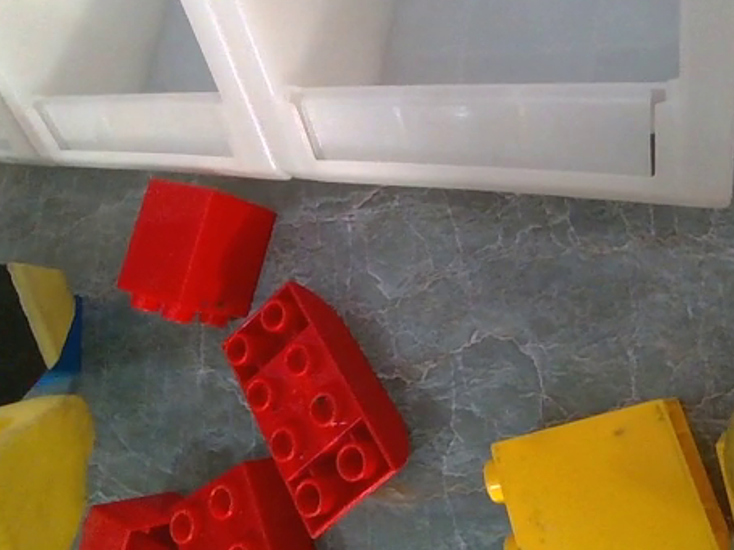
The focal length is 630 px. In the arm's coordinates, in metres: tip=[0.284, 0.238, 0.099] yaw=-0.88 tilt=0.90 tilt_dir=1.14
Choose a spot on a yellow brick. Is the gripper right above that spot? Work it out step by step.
Yellow brick: at (604, 486)
Going straight down, the gripper lands at: (525, 421)
Error right in the image ≈ 0.015 m
Error up in the image ≈ -0.013 m
Image right, in the arm's axes = (cos(yaw), sin(yaw)) = (cos(-0.88), sin(-0.88)) = (0.637, -0.771)
Image up, in the arm's axes = (-sin(yaw), cos(yaw)) = (0.771, 0.637)
Move = error right * image right + error up * image up = 0.015 * (0.637, -0.771) + (-0.013) * (0.771, 0.637) = (0.000, -0.020) m
New position = tip + move = (0.284, 0.238) + (0.000, -0.020) = (0.284, 0.218) m
Distance to move = sqrt(0.000^2 + (-0.020)^2) = 0.02000 m
Lined up (within 0.02 m)? 0.02000 >= 0.02, so no
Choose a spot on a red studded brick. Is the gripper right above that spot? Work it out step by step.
Red studded brick: at (313, 397)
Going straight down, the gripper lands at: (525, 421)
Error right in the image ≈ -0.062 m
Error up in the image ≈ 0.006 m
Image right, in the arm's axes = (cos(yaw), sin(yaw)) = (cos(-0.88), sin(-0.88)) = (0.637, -0.771)
Image up, in the arm's axes = (-sin(yaw), cos(yaw)) = (0.771, 0.637)
Move = error right * image right + error up * image up = -0.062 * (0.637, -0.771) + 0.006 * (0.771, 0.637) = (-0.035, 0.052) m
New position = tip + move = (0.284, 0.238) + (-0.035, 0.052) = (0.249, 0.290) m
Distance to move = sqrt((-0.035)^2 + 0.052^2) = 0.063 m
Lined up (within 0.02 m)? 0.063 >= 0.02, so no
